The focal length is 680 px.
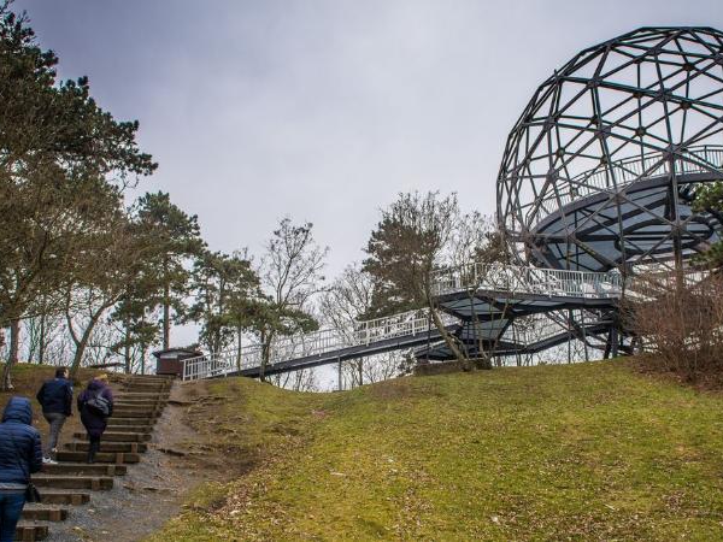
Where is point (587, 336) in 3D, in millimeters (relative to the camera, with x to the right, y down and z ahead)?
(11102, 3227, 32643)

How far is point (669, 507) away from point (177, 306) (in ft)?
98.3

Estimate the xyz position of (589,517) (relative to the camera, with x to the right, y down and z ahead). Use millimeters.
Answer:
(3513, 3790, 10218)

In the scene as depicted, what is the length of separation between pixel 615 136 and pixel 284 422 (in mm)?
16228

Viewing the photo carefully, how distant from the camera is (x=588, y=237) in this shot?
95.7 ft

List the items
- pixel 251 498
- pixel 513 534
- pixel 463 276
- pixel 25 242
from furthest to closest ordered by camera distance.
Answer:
pixel 463 276 → pixel 25 242 → pixel 251 498 → pixel 513 534

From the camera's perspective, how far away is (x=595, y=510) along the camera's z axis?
34.3 ft

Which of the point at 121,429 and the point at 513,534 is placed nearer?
the point at 513,534

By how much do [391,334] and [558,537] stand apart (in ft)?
60.4

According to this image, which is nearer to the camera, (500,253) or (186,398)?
(186,398)

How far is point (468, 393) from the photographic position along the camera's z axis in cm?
1916

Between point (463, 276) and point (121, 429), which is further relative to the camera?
point (463, 276)

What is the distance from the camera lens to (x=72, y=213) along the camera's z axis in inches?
582

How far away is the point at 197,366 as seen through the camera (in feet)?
92.9

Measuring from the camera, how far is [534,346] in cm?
3232

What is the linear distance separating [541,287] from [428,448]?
13984 mm

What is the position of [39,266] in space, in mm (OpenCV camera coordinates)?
(-5935, -77, 12810)

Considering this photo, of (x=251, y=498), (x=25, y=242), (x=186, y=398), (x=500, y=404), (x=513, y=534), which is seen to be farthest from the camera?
(x=186, y=398)

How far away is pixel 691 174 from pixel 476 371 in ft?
38.4

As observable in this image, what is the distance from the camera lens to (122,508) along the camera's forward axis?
11.1 m

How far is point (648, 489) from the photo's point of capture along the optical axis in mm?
11026

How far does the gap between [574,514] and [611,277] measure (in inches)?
750

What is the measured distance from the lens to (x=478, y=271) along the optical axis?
25207 mm
